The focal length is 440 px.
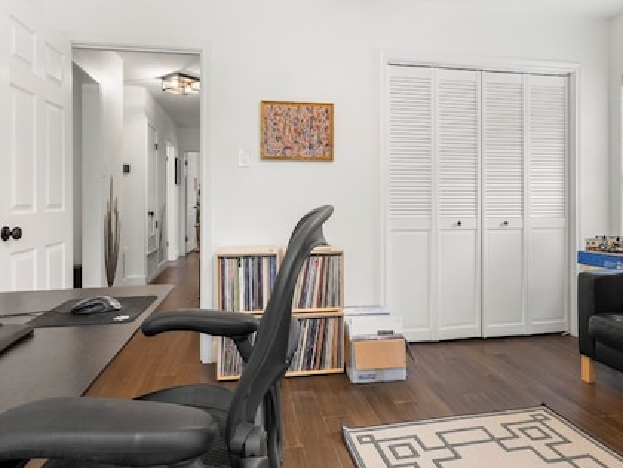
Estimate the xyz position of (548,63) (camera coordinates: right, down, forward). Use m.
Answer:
(1.88, -1.36, 3.30)

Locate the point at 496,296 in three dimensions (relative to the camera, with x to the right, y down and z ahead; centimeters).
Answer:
(146, 49, 342)

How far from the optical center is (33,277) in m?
2.36

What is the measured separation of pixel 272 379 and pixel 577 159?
349 cm

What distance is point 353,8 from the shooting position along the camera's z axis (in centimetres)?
304

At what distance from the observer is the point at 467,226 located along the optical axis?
10.9ft

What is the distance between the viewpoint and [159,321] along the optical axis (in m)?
1.18

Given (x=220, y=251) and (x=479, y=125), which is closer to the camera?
(x=220, y=251)

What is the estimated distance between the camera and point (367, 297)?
3182mm

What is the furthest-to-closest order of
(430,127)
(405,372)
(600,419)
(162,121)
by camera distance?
(162,121) > (430,127) > (405,372) > (600,419)

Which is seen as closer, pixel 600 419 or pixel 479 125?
pixel 600 419

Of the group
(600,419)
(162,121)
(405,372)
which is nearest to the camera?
(600,419)

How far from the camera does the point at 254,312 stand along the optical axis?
9.10 feet

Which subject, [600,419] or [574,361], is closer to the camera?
[600,419]

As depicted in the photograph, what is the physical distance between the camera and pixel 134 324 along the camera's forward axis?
1.23 meters

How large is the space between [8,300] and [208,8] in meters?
2.24

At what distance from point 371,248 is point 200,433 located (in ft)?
8.72

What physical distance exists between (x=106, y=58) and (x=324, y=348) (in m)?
3.52

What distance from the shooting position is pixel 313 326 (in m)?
2.82

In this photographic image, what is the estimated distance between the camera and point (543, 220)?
3.43 metres

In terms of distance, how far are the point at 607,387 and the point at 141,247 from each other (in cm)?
511

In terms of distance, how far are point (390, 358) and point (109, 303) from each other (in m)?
1.75

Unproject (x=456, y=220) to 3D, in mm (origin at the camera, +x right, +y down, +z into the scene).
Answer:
(1121, -108, 3316)
